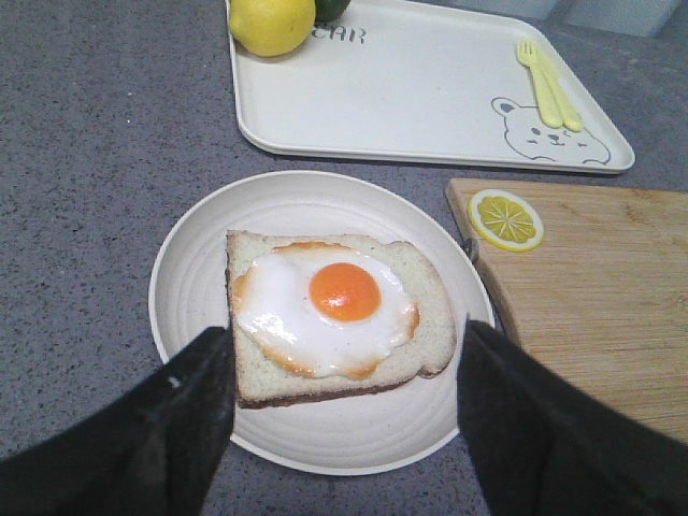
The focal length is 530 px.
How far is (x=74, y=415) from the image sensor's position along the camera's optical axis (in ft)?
0.828

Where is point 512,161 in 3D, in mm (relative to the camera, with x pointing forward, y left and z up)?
(455, -144, 62)

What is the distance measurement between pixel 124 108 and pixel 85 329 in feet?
0.619

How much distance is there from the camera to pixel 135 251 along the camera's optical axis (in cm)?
32.0

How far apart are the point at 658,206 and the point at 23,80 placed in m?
0.519

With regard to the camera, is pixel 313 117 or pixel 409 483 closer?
pixel 409 483

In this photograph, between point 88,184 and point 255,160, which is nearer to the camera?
point 88,184

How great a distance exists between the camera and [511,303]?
13.60 inches

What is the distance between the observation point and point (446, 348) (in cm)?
30.9

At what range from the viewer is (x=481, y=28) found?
2.069 feet

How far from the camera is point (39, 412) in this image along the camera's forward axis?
9.83 inches

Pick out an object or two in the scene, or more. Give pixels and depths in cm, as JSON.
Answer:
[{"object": "round white plate", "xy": [195, 270], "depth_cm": 31.4}]

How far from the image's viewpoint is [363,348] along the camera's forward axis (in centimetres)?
28.8

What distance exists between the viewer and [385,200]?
367 mm

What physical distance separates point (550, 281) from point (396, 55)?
0.968ft

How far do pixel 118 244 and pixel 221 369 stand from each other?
0.246 meters

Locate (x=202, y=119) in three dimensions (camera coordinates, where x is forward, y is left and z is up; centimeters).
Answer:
(41.1, 11.0, 8.9)

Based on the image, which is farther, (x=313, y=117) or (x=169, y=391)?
(x=313, y=117)
